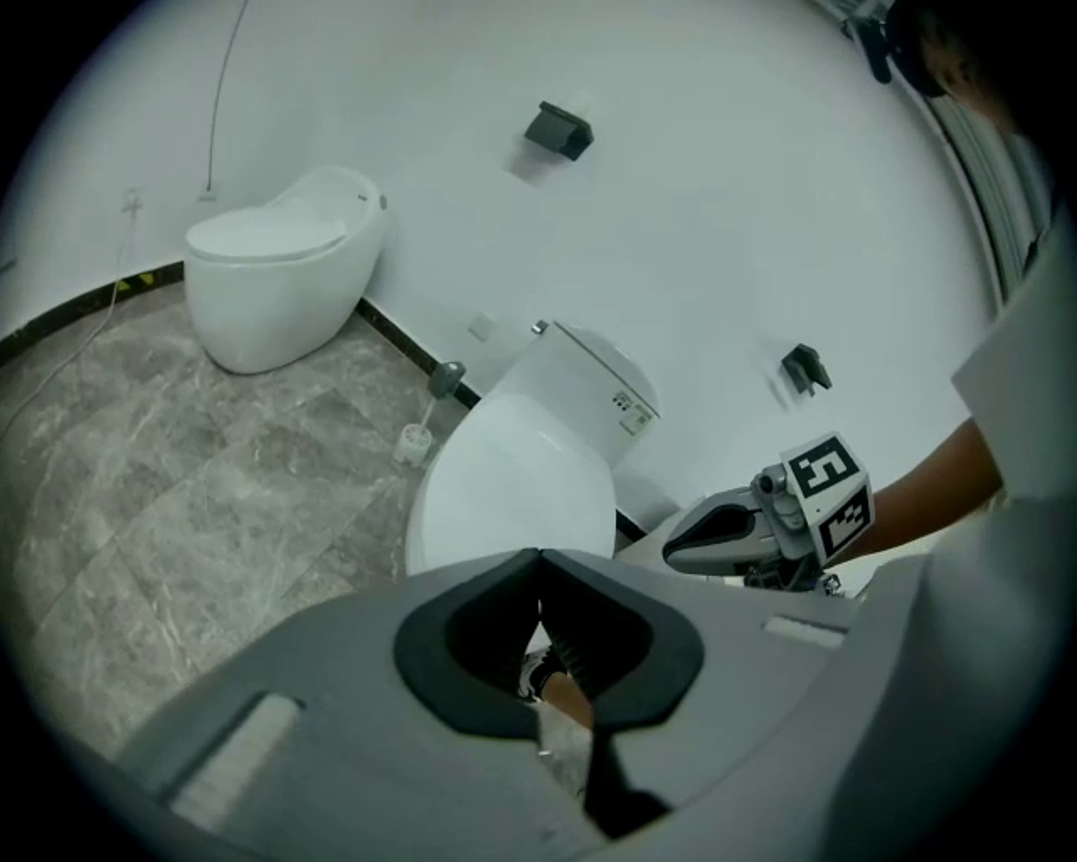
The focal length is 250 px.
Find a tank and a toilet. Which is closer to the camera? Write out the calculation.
Tank: at (574, 372), depth ≈ 61.3 cm
Toilet: at (522, 477), depth ≈ 42.0 cm
Depths: 42.0 < 61.3
Answer: toilet
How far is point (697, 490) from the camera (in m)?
1.029
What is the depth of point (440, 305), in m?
0.958
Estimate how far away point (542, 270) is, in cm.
80.2
